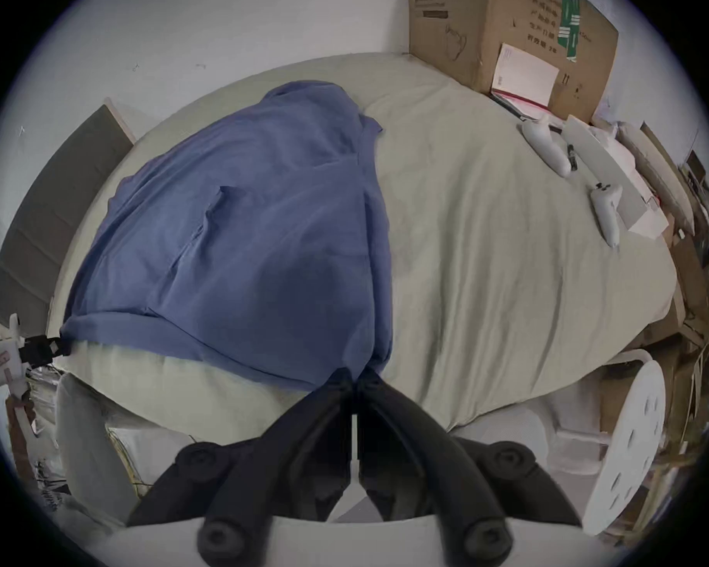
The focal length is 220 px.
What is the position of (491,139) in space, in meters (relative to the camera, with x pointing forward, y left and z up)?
(0.239, -0.205, 0.214)

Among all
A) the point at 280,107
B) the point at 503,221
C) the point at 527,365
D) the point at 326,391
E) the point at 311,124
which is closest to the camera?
the point at 326,391

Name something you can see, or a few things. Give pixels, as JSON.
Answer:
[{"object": "white stool", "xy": [629, 445]}]

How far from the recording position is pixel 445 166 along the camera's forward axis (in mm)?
211

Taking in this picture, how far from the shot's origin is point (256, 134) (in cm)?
26.2

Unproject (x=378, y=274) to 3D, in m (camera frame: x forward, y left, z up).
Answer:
(0.163, -0.018, 0.007)

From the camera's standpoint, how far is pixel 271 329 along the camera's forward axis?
0.161 meters

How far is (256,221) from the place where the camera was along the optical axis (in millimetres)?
200

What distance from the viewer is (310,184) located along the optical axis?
211 mm

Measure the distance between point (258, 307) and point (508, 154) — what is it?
36.1 cm

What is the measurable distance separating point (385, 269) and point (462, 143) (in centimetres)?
22.3

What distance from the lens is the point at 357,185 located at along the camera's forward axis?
20.3 centimetres

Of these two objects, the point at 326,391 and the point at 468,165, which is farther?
the point at 468,165

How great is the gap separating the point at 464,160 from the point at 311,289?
230 mm

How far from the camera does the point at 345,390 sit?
0.276ft

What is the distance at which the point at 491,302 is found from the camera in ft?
0.477

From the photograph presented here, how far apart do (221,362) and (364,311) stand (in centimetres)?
13.2

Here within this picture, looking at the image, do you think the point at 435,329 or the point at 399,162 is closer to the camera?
the point at 435,329
